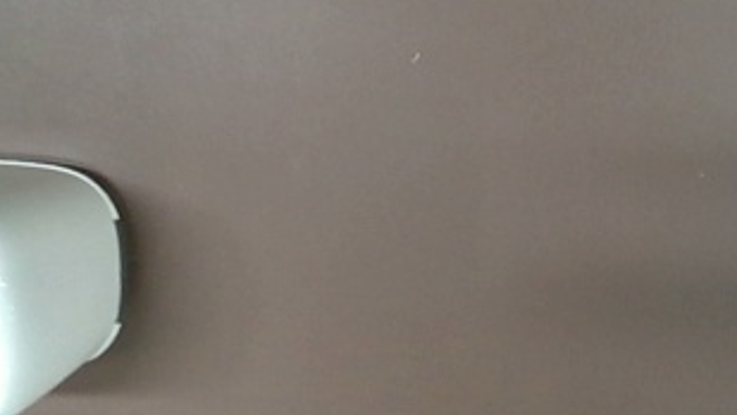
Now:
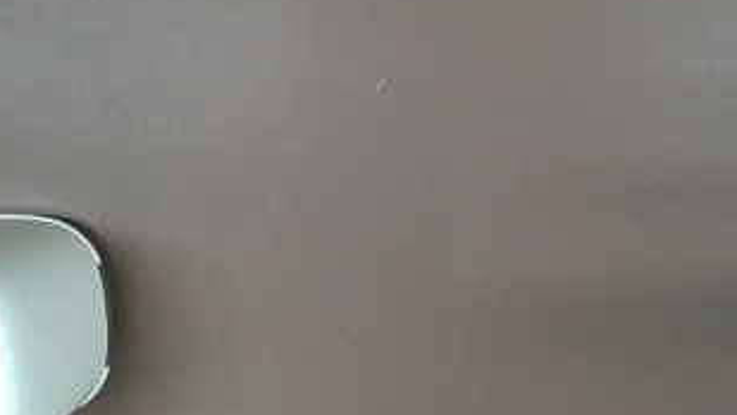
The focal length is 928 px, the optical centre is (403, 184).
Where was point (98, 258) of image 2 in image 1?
[116, 213]
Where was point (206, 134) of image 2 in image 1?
[233, 95]
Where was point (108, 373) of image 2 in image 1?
[119, 329]
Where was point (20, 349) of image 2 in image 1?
[22, 306]
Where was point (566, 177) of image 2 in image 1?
[603, 169]
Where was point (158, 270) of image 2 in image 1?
[176, 230]
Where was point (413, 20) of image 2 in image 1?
out of view
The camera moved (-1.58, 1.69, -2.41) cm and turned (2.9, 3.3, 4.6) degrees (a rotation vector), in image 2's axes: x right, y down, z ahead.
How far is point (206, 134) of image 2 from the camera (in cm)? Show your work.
Same point in image 1: (233, 95)
Lens distortion: small
Without the rotation = (233, 95) rotated by (-2.9, -3.3, -4.6) degrees = (173, 158)
Parallax in x = 173 − 206 = -33 px
Pixels from centre = 173 − 403 = -230 px
Depth = (focal length × move right − pixels from centre × move ahead) / parallax = (928 × (-1.58) − (-230) × (-2.41)) / (-33) = (-1466.24 − 554.3) / (-33) = -2020.54 / (-33) = 61.2 cm
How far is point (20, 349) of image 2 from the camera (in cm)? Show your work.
Same point in image 1: (22, 306)
Lens distortion: small
Without the rotation = (22, 306) rotated by (-2.9, -3.3, -4.6) degrees = (-32, 391)
Parallax in x = -32 − 20 = -52 px
Pixels from centre = -32 − 403 = -435 px
Depth = (focal length × move right − pixels from centre × move ahead) / parallax = (928 × (-1.58) − (-435) × (-2.41)) / (-52) = (-1466.24 − 1048.35) / (-52) = -2514.59 / (-52) = 48.4 cm
